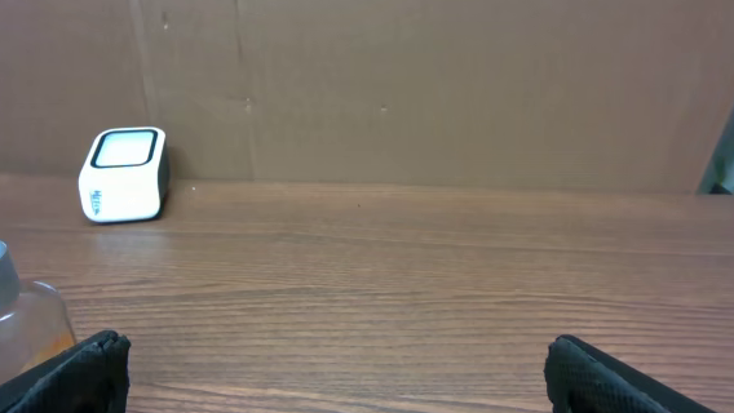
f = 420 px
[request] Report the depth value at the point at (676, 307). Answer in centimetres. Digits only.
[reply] 39.9
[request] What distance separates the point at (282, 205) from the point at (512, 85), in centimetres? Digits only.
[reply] 35.0
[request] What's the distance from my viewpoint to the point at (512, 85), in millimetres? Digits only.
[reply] 573
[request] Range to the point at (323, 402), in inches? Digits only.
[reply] 11.5
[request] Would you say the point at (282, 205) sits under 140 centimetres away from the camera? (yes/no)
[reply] yes
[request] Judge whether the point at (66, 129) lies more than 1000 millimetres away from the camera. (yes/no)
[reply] no
